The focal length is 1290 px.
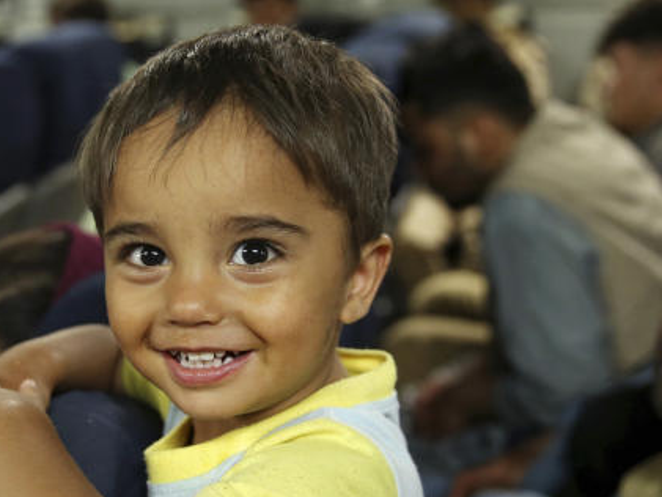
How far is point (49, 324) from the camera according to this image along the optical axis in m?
1.12

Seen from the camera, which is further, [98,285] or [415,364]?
[415,364]

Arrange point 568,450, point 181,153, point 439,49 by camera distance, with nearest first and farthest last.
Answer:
point 181,153, point 568,450, point 439,49

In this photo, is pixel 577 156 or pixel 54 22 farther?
pixel 54 22

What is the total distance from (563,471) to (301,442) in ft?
5.32

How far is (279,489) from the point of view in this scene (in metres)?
0.80

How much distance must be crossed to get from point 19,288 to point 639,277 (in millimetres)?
1621

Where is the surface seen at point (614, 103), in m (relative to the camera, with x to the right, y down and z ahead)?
(0.78, -0.40, 3.64)

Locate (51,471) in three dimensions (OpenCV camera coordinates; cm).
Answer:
(-17, 13, 76)

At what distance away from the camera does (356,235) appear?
36.3 inches

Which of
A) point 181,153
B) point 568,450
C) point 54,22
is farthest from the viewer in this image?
point 54,22

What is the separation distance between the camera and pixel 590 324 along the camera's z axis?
255 centimetres

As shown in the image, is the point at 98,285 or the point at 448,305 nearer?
the point at 98,285

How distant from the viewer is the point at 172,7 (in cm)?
879

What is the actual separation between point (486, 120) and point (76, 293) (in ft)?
5.68

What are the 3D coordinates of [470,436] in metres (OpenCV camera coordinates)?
(0.31, 0.42, 2.87)

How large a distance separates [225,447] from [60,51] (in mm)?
3218

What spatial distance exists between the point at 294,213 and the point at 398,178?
2937 millimetres

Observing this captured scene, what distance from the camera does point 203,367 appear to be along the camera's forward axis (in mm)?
877

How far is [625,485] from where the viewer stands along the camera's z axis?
73.1 inches

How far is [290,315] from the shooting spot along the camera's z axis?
87 centimetres

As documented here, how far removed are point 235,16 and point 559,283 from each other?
6.29m

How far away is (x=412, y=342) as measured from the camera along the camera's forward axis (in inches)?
135
